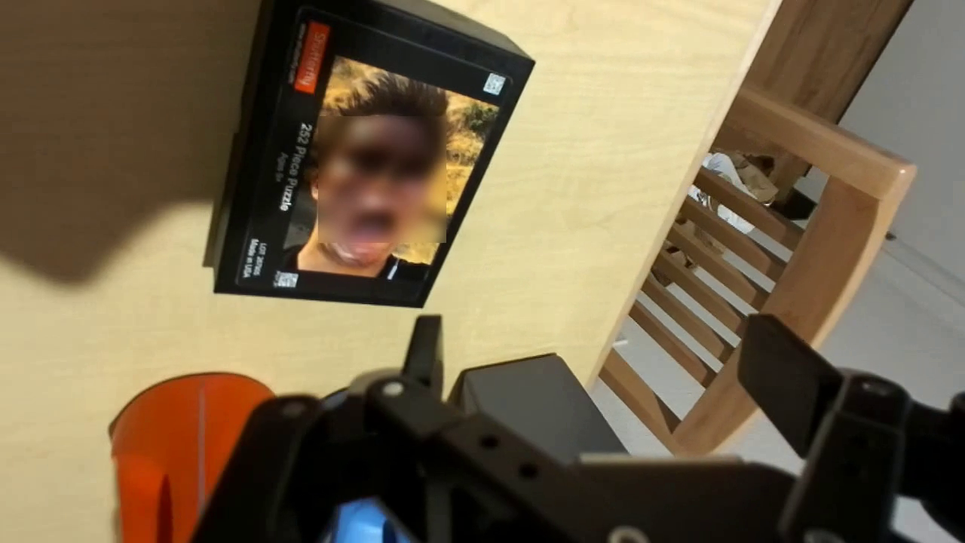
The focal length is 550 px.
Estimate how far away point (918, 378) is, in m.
1.404
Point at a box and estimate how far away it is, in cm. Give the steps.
Position in the image: (387, 81)
Opposite edges: (239, 127), (479, 182)
Size in pixels = sqrt((479 - 239)**2 + (182 - 127)**2) = 246 px
Physical size ~ 14.6 cm
Depth = focal length * physical size / size in pixels = 550 * 14.6 / 246 = 32.6 cm
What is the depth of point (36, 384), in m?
0.393
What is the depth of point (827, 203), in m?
0.536
